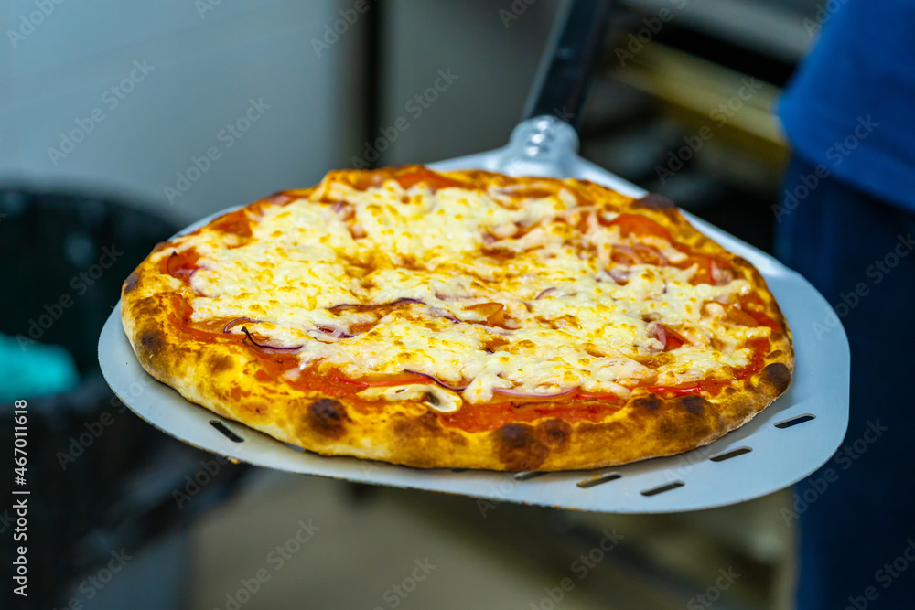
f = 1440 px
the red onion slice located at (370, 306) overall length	4.3cm.
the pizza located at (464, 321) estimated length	30.5cm.
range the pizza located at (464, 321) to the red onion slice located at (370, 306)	4.4cm.
